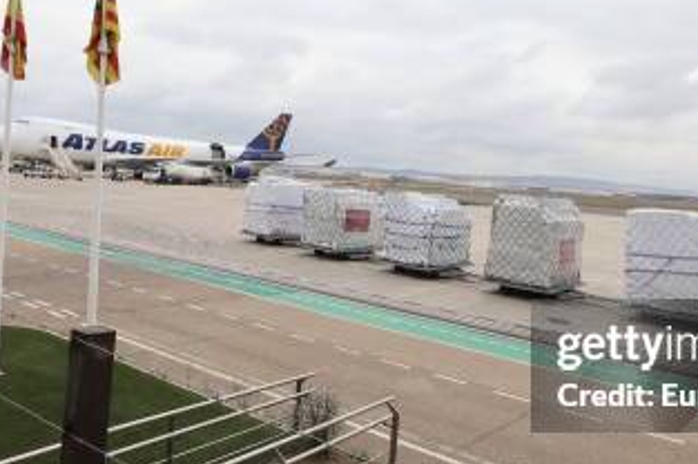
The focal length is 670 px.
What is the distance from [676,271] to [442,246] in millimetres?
11647

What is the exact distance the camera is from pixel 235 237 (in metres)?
40.4

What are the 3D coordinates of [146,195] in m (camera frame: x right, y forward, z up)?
(-20.89, 72.06, 3.84)

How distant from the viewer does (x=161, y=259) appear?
30.8 m

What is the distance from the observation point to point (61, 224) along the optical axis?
134 ft

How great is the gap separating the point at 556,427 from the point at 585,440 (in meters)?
0.74

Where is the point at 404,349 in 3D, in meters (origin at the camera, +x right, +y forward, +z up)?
(1.58, 18.38, -3.22)

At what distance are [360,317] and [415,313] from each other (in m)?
2.10

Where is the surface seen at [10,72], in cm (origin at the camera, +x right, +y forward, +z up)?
(-653, 1360, 310)

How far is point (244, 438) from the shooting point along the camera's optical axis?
11.7 metres

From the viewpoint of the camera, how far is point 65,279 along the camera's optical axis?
25214 mm

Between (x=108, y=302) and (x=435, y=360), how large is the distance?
10930 mm

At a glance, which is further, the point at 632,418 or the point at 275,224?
the point at 275,224

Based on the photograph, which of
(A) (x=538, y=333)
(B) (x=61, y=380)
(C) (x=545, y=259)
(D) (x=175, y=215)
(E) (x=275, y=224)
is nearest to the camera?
(B) (x=61, y=380)

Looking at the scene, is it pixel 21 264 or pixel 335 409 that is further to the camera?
pixel 21 264

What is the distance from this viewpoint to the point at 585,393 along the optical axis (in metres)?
15.4

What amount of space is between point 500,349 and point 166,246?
21150 mm

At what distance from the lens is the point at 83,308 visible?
69.3ft

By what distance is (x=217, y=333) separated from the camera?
62.5ft

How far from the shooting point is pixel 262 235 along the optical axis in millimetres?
37915

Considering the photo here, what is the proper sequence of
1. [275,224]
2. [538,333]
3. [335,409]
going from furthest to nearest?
[275,224]
[538,333]
[335,409]

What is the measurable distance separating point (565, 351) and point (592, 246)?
31.1 metres
